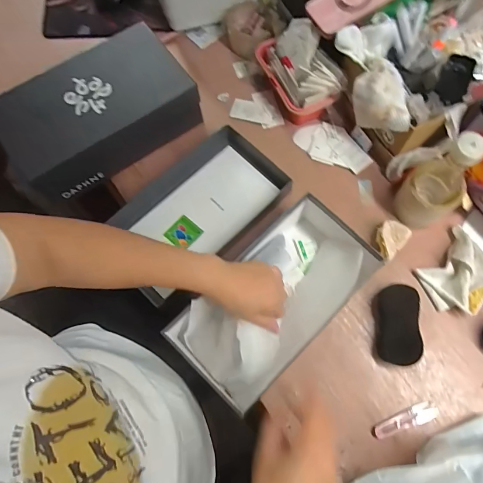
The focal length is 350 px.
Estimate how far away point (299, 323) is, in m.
0.487
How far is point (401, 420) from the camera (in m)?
0.523
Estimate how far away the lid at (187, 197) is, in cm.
60.8
